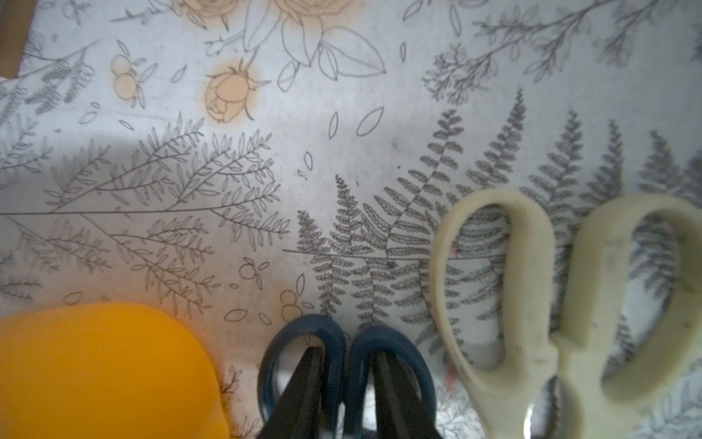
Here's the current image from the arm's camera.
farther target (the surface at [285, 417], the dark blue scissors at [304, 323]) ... The dark blue scissors at [304, 323].
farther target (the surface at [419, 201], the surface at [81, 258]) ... The surface at [81, 258].
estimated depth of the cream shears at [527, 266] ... 3.1 inches.
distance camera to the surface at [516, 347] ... 3.3 inches.
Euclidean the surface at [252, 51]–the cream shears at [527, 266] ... 4.7 inches.
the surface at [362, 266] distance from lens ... 3.7 inches.
